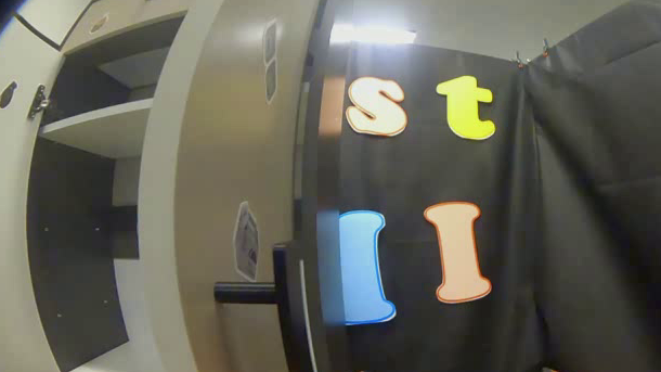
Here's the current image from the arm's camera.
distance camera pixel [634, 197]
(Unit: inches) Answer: 21.0 inches
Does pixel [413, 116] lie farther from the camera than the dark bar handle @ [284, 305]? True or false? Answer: true
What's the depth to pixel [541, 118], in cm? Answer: 93.0 centimeters
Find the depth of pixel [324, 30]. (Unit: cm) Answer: 36.6 centimeters
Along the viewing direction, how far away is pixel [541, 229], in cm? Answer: 84.0 centimeters
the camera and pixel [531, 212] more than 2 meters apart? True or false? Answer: false
